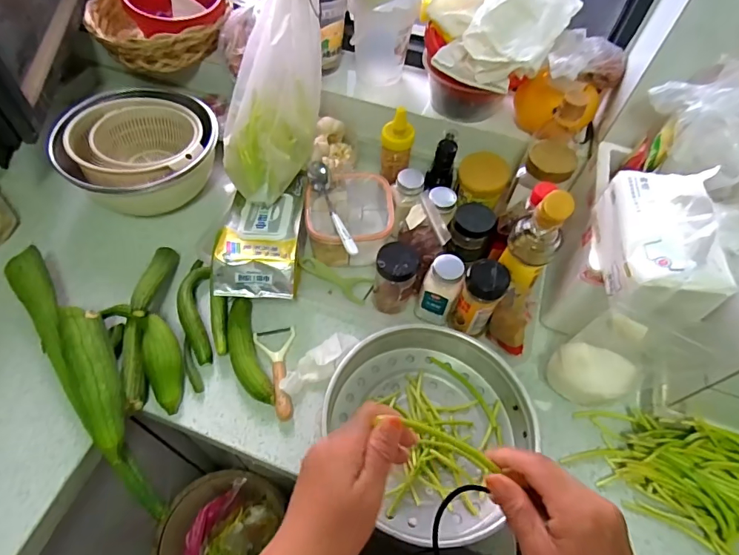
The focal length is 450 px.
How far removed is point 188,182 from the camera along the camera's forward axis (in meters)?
0.82

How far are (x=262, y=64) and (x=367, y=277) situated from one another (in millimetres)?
344

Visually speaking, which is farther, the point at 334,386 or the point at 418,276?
the point at 418,276

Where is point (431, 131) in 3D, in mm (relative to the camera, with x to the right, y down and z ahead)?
(109, -263, 820)

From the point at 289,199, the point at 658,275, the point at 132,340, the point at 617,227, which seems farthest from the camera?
the point at 289,199

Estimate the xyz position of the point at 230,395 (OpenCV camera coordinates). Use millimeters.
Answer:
(-194, 165, 615)

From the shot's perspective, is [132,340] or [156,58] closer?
[132,340]

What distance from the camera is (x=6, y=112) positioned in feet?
2.00

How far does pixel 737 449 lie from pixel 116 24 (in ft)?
4.00

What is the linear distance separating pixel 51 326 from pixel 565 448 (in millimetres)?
715

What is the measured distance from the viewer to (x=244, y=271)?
2.007ft

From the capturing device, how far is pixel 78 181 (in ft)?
2.18

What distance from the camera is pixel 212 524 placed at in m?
0.99

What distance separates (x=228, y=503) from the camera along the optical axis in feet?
3.33

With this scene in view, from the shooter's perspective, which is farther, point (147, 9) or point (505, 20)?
point (147, 9)

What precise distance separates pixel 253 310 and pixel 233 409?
0.506ft

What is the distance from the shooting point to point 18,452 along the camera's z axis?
0.54m

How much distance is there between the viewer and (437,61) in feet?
2.24

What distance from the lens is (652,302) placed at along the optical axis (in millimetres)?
509

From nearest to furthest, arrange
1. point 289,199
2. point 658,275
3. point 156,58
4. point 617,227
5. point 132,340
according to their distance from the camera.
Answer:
point 658,275
point 617,227
point 132,340
point 289,199
point 156,58

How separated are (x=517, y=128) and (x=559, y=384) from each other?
1.422 feet

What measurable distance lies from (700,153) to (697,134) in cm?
2.4

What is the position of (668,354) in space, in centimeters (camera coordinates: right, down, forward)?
(41.5, 10.7, 65.4)
